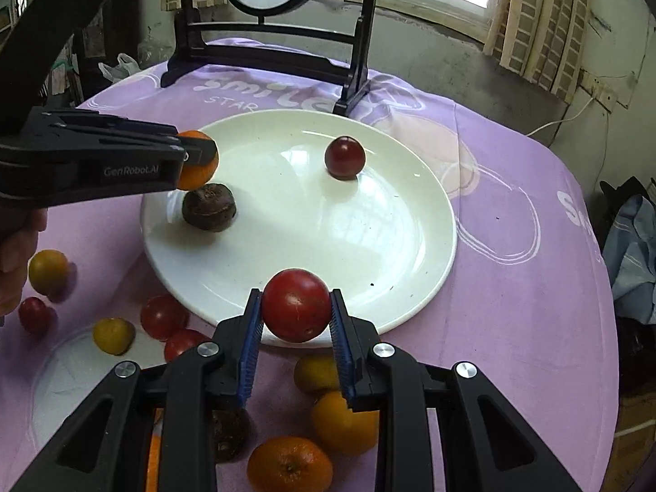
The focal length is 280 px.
Using depth, how far is the dark brown wrinkled fruit near column 208, row 207 from the red cherry tomato near column 296, row 299? I need it in m.
=> 0.120 meters.
So how far away from us is the larger orange mandarin near column 291, row 465 in this picture? I need it in m.
=> 0.095 meters.
Measure the white oval ceramic plate near column 376, row 236 to the larger orange mandarin near column 291, row 465, straight line. I need it in m.
=> 0.176 meters.
Please report the distance between the lens and the red cherry tomato near column 296, row 299. I need it in m.
=> 0.107 meters.
Range to the white oval ceramic plate near column 376, row 236? I need it in m.
=> 0.220 meters.
From this photo, how wide is the red cherry tomato near column 296, row 299? I need it in m.
=> 0.029 meters.
